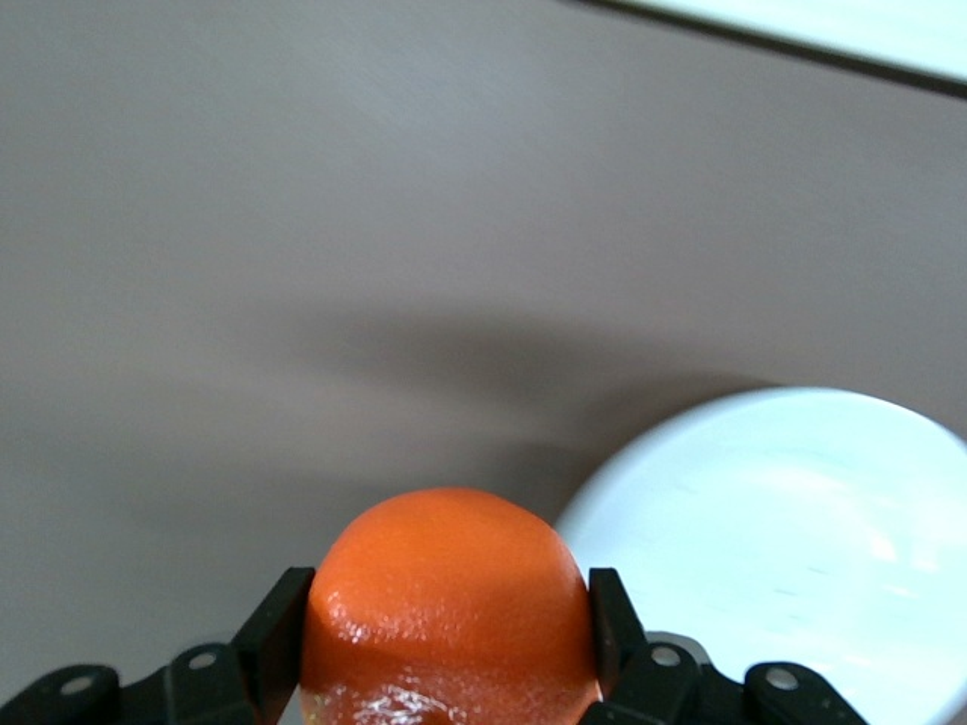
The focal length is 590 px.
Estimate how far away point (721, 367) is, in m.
0.274
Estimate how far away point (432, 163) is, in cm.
24.6
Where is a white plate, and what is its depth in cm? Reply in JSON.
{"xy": [777, 524], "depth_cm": 29.1}
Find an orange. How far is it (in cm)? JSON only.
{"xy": [447, 615], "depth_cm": 12.3}
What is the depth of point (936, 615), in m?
0.296
